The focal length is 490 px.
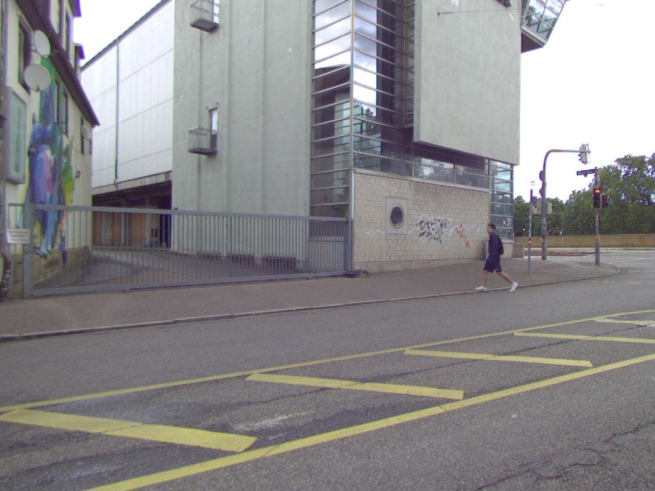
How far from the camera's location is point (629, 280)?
1351cm

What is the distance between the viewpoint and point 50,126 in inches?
620

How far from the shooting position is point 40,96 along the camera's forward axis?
14325 mm

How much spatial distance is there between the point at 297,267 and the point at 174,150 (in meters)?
15.3

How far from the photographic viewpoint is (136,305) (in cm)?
992

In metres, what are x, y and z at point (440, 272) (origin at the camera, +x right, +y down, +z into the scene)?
(3.90, 0.90, 16.56)

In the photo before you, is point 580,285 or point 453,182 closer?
point 580,285

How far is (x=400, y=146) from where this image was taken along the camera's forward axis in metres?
19.7

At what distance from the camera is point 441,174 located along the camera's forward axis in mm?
21794

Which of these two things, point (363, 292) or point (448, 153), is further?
point (448, 153)

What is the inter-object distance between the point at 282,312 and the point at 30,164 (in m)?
8.67

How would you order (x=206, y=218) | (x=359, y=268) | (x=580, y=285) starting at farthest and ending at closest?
(x=206, y=218) → (x=359, y=268) → (x=580, y=285)

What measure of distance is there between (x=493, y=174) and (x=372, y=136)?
29.7 ft

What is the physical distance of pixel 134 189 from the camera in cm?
4194

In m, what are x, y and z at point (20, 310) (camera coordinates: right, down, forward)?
(-5.54, 1.13, 9.17)

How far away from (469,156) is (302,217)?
9034 millimetres

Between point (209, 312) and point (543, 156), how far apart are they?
2211 cm

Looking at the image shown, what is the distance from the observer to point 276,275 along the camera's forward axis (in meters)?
15.2

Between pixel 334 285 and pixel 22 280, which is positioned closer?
pixel 22 280

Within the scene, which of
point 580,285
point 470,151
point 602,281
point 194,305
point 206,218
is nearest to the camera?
point 194,305

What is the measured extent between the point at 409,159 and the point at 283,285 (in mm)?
9011

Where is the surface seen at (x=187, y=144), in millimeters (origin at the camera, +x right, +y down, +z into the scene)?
(-7442, -5222, 26448)

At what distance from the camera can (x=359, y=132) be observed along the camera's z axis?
1786cm
